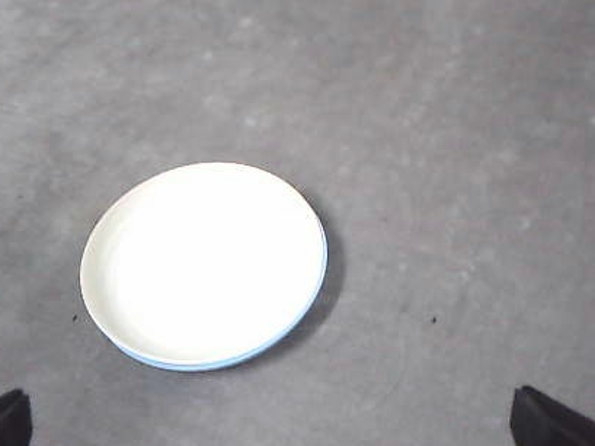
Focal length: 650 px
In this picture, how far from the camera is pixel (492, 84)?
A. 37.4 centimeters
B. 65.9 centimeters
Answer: B
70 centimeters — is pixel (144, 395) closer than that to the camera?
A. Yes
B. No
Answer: A
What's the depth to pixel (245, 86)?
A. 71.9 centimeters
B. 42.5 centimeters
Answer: A
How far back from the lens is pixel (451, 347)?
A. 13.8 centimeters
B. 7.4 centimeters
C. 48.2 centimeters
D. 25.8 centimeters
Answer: C
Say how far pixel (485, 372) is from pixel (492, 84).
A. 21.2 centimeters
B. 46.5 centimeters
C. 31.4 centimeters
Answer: C
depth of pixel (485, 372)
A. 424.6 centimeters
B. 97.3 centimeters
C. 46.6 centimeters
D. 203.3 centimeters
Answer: C
